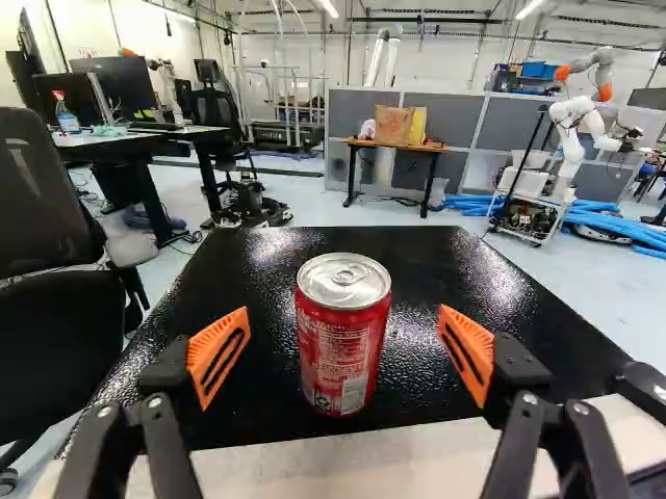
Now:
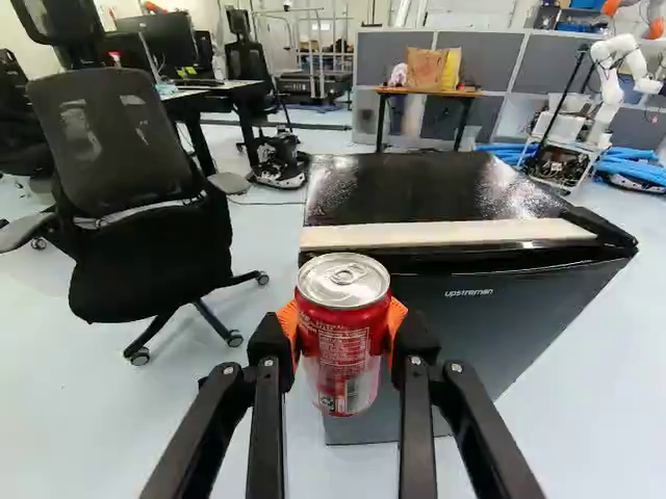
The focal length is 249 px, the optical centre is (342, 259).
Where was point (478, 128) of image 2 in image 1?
[446, 180]
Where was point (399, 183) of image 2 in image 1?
hidden
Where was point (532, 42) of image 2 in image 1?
[492, 103]
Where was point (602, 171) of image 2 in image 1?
[568, 222]
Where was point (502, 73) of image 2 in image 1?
[465, 131]
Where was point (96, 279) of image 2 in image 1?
out of view
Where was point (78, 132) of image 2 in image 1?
out of view
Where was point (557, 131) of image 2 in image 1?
[522, 185]
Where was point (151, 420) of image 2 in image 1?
out of view
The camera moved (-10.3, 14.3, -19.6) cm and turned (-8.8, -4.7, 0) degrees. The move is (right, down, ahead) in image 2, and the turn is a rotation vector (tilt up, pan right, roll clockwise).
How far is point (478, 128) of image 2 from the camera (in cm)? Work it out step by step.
Same point in image 1: (446, 180)
Lens distortion: small
Corrected for the turn = (446, 180) rotated by (8.8, 4.7, 0) degrees = (479, 131)
Disparity in y = 131 − 128 = 3 px, too small to triangulate
Depth by eye ≈ 280.0 cm
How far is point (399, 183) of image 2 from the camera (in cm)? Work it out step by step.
Same point in image 1: hidden, so can't triangulate
Depth by eye ≈ 48.8 cm
